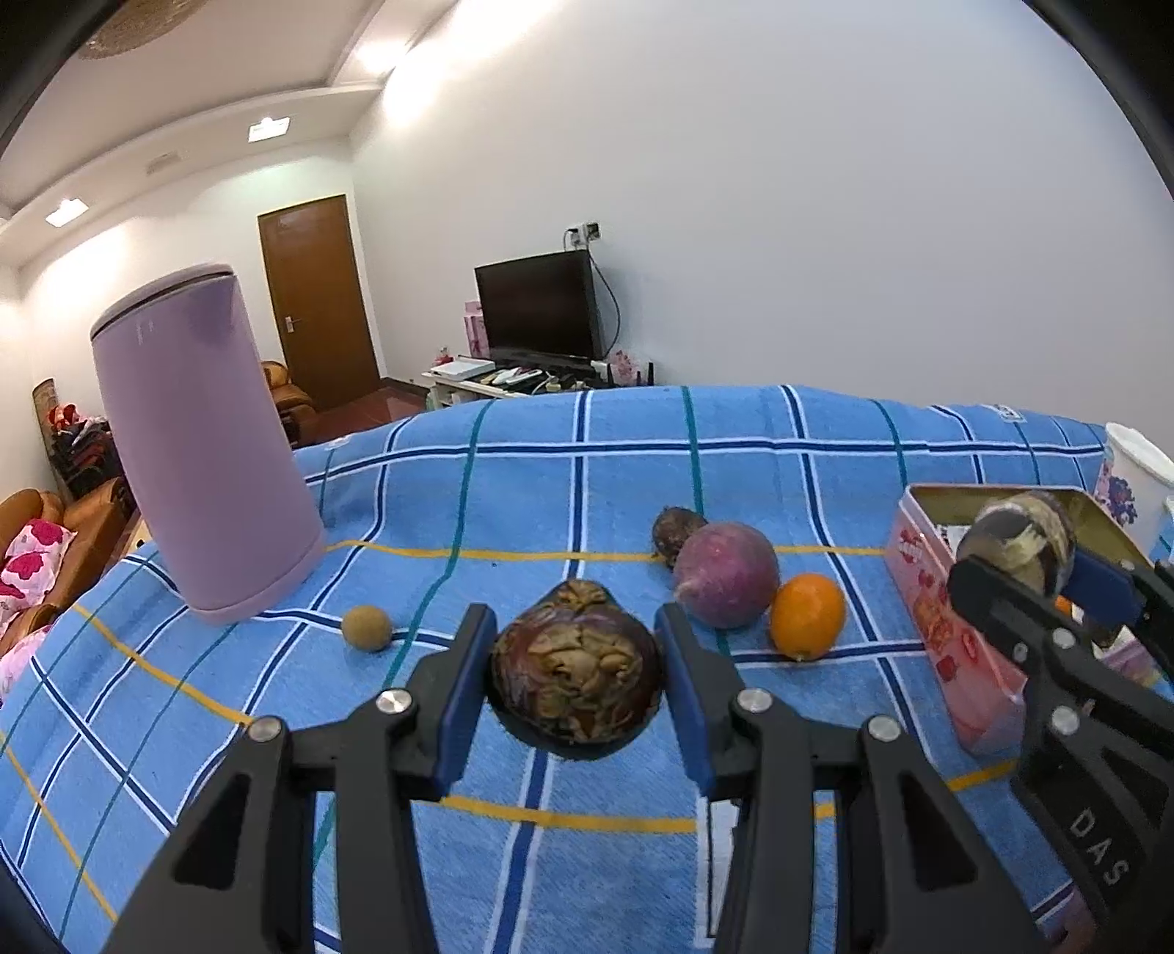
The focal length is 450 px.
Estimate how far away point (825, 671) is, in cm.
17.0
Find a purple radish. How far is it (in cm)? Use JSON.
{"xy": [726, 582], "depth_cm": 18.5}
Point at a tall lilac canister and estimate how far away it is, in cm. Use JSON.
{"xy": [203, 448], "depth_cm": 20.3}
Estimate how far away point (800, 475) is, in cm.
27.3
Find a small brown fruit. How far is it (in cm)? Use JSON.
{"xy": [365, 628], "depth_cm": 20.5}
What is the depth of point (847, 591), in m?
0.21
